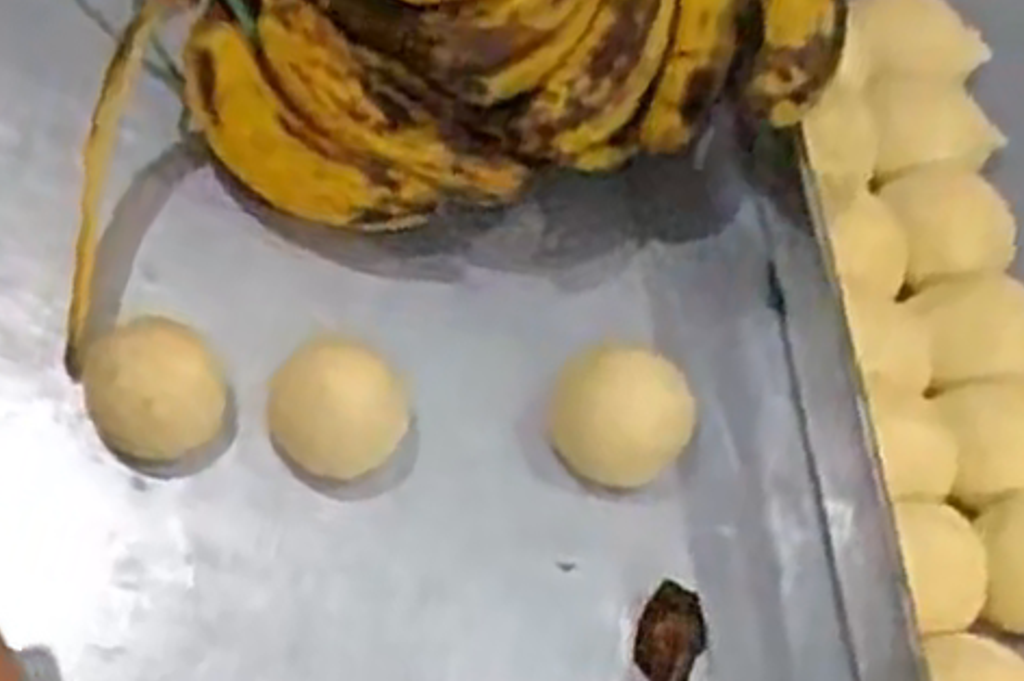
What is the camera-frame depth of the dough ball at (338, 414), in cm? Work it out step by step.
Edge pixels: (336, 337), (336, 490)
Physical span across the view ≈ 6.0 cm
Span in the image = 490 − 337 = 153 px
Focal length ≈ 1500 px
Depth = focal length × physical span ÷ span in the image = 1500 × 6.0 ÷ 153 = 58.8 cm
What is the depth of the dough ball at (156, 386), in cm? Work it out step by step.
Edge pixels: (156, 316), (156, 475)
Physical span across the view ≈ 6.3 cm
Span in the image = 475 − 316 = 159 px
Depth = focal length × physical span ÷ span in the image = 1500 × 6.3 ÷ 159 = 59.4 cm
